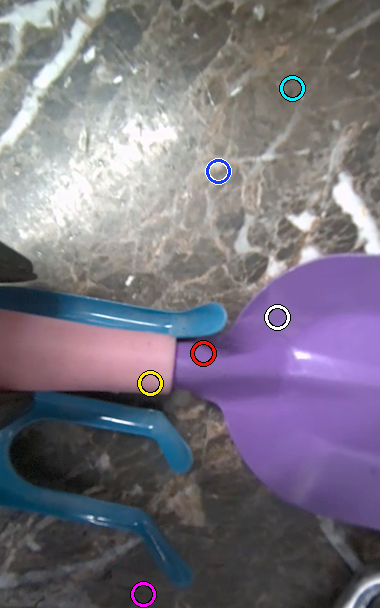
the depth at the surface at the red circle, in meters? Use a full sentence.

The surface at the red circle has a depth from the camera of 0.087 metres.

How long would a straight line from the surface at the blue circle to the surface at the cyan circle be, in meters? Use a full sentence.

The direct distance between the surface at the blue circle and the surface at the cyan circle works out to 0.031 metres.

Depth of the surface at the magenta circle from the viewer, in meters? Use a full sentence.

The distance from the camera to the surface at the magenta circle is 0.100 metres.

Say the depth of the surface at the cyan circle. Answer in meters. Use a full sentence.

The surface at the cyan circle is at a depth of 0.099 metres.

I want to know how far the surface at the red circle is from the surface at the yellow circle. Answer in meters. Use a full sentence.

distance from the surface at the red circle to the surface at the yellow circle is roughly 0.016 metres

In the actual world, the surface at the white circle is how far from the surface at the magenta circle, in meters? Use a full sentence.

From the surface at the white circle to the surface at the magenta circle it is 0.102 metres.

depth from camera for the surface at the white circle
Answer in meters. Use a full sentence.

In camera coordinates, the surface at the white circle has a depth of 0.091 metres.

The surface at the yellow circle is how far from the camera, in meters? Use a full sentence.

Measured from the camera, the surface at the yellow circle is 0.085 metres away.

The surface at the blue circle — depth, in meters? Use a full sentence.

From the lens, the surface at the blue circle is about 0.101 metres away.

